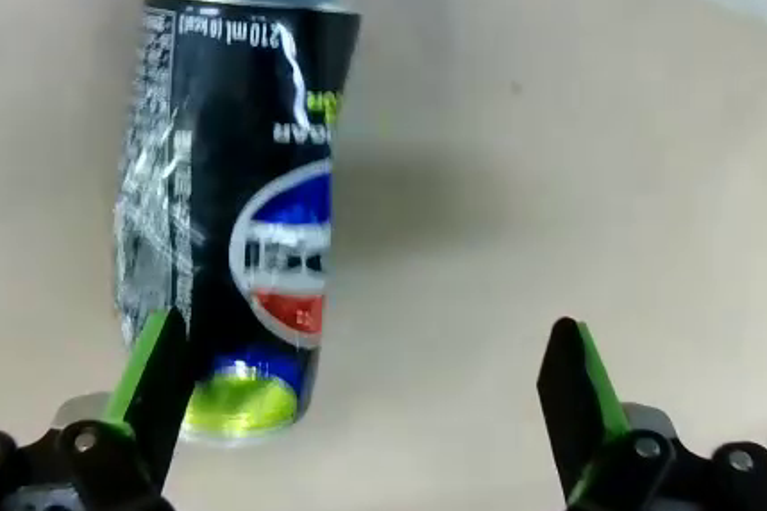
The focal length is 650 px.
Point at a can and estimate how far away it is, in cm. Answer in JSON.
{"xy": [244, 54], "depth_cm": 13.6}
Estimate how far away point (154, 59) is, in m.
0.14
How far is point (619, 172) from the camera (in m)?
0.25
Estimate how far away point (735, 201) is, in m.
0.29
